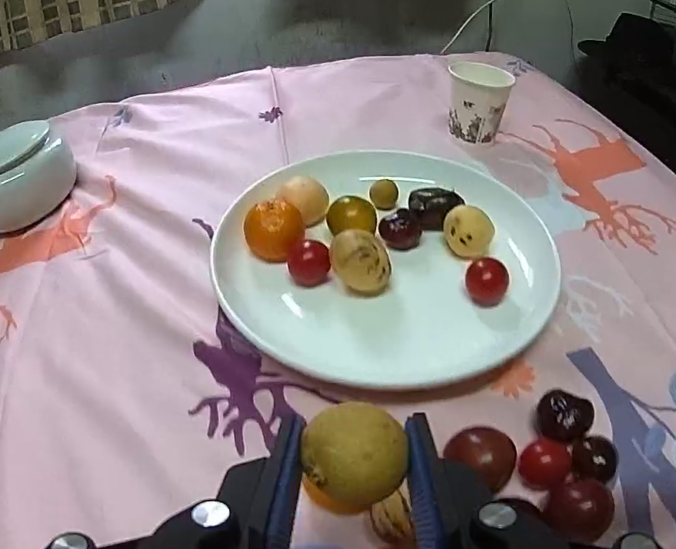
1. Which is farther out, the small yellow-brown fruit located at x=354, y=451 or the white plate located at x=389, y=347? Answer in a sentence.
Between the small yellow-brown fruit located at x=354, y=451 and the white plate located at x=389, y=347, the more distant from the lens is the white plate.
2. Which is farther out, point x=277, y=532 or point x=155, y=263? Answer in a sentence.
Between point x=277, y=532 and point x=155, y=263, the more distant from the lens is point x=155, y=263.
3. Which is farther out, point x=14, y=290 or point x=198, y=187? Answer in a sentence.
Between point x=14, y=290 and point x=198, y=187, the more distant from the lens is point x=198, y=187.
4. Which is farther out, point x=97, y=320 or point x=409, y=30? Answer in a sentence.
Between point x=97, y=320 and point x=409, y=30, the more distant from the lens is point x=409, y=30.
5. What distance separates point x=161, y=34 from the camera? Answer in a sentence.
By my estimate, point x=161, y=34 is 963mm from the camera.
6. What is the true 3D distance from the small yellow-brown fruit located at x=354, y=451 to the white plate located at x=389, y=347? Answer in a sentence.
The distance of the small yellow-brown fruit located at x=354, y=451 from the white plate located at x=389, y=347 is about 200mm.
